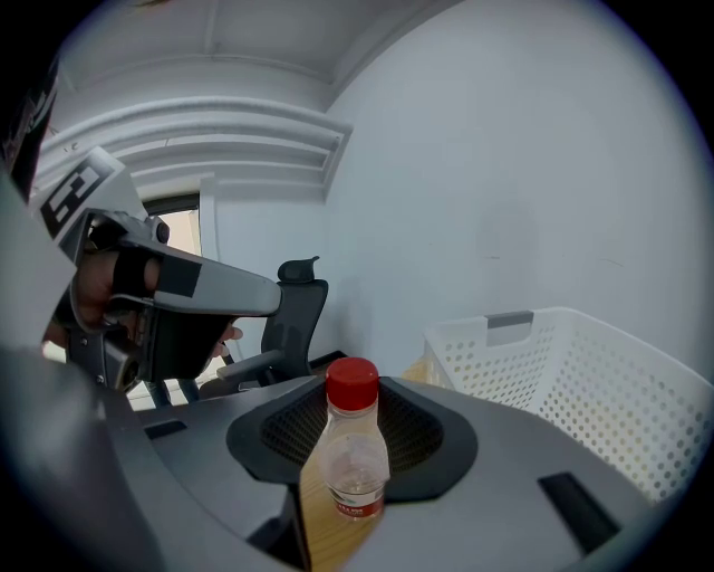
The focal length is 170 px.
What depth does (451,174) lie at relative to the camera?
0.560m

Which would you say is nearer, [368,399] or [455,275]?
[368,399]

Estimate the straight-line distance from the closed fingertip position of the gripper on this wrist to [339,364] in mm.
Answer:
7

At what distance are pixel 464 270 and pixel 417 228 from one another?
0.981 feet

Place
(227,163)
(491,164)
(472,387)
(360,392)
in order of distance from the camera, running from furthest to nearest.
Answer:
(227,163)
(491,164)
(472,387)
(360,392)

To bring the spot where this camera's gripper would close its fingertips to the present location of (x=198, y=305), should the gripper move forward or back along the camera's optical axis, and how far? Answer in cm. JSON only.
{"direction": "back", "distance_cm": 3.5}

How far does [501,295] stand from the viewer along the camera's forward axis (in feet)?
1.718

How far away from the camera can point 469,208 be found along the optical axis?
1.804 feet

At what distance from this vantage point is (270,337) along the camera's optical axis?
0.967 meters

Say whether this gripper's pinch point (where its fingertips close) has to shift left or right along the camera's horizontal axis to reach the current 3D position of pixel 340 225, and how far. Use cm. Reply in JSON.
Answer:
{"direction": "left", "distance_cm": 10.5}

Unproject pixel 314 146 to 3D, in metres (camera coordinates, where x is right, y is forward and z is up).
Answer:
(-0.335, 1.099, 1.201)

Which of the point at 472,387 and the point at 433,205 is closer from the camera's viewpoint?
the point at 472,387

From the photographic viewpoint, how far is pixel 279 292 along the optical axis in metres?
0.112

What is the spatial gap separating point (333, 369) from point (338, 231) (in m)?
1.306

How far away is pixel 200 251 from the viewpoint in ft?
3.434

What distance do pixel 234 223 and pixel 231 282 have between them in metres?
1.322

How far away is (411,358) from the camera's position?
3.147 ft

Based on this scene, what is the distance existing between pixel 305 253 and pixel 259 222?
1.412ft

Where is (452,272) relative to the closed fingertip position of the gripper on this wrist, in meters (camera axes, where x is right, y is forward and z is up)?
(0.429, 0.565, 0.150)

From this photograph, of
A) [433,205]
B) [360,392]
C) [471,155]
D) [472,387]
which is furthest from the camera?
[433,205]

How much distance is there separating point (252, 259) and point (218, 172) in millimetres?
722

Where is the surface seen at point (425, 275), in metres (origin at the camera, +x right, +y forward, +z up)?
(0.342, 0.783, 0.092)

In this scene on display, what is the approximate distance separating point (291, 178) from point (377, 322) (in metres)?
1.335

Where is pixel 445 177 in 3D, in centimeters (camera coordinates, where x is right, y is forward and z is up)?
(38.4, 58.3, 49.8)

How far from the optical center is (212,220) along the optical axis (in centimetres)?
89.9

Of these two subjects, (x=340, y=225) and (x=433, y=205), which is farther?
(x=340, y=225)

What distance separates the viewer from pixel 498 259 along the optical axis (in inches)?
20.11
